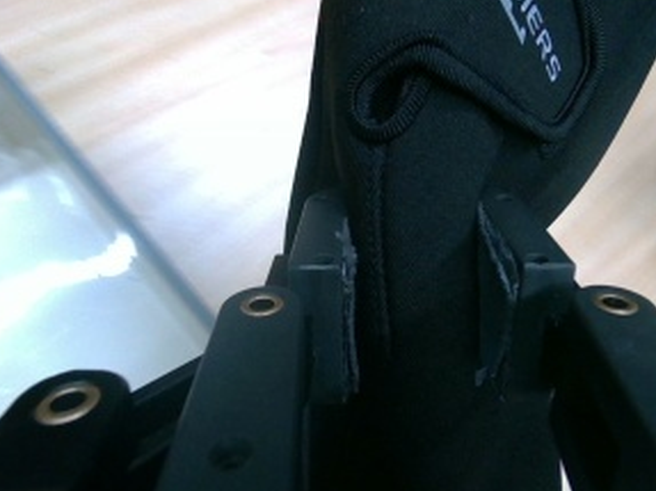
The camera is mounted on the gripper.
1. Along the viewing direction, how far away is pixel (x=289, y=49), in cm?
38 cm
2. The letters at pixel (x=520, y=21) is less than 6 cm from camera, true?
No
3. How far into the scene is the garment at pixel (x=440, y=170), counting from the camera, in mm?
90 mm
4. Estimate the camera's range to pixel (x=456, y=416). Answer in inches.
4 in
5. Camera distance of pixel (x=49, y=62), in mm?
346 mm
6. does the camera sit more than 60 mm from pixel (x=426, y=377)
Yes
